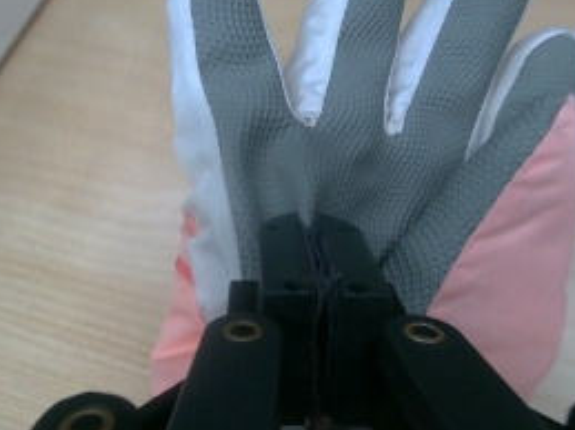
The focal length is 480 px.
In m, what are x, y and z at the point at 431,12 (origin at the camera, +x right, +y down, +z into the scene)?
(0.037, -0.053, 0.130)

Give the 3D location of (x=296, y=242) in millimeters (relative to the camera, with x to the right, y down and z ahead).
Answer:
(2, 5, 94)

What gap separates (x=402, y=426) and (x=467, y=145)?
0.085 metres

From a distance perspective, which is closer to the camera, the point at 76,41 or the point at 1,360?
the point at 1,360

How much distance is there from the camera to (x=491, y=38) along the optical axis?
0.127 m

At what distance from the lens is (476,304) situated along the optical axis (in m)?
0.129

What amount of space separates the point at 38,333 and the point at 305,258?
0.150 metres

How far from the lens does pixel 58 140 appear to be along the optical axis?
235 mm

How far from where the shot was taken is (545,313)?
140 mm

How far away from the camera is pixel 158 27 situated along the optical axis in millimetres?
266

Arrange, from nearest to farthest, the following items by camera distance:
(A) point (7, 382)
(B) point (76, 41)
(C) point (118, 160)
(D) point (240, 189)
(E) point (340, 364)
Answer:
1. (E) point (340, 364)
2. (D) point (240, 189)
3. (A) point (7, 382)
4. (C) point (118, 160)
5. (B) point (76, 41)

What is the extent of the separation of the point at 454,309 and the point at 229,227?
62 millimetres

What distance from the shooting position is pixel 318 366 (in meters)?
0.083

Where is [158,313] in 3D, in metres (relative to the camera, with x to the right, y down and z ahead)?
(-0.052, 0.040, 0.189)

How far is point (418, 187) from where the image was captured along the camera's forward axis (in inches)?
4.88

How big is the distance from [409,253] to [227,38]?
0.217 feet

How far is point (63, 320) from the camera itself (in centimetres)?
19.1

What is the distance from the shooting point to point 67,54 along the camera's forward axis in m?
0.263

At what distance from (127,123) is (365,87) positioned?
0.150 metres

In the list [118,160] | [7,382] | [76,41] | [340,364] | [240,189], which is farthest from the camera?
[76,41]

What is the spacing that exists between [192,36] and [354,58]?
0.042 m

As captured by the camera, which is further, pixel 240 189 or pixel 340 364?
pixel 240 189
